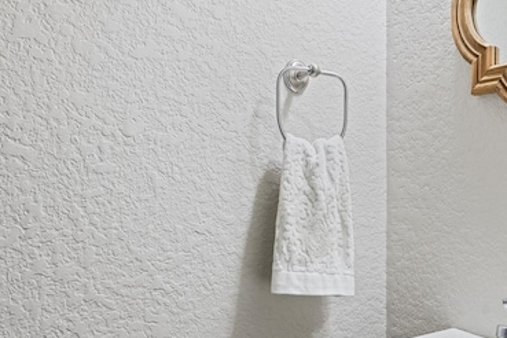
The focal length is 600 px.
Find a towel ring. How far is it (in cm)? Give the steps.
Location: (300, 83)
Endpoints: (280, 73), (346, 109)
Apparent size = √((346 - 280)² + (109 - 73)²) = 75 px
Actual size ≈ 13.8 cm
Distance = focal length · actual size / apparent size = 600 · 13.8 / 75 = 110.4 cm
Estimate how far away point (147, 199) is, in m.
0.95
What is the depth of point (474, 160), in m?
1.12
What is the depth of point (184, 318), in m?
0.99
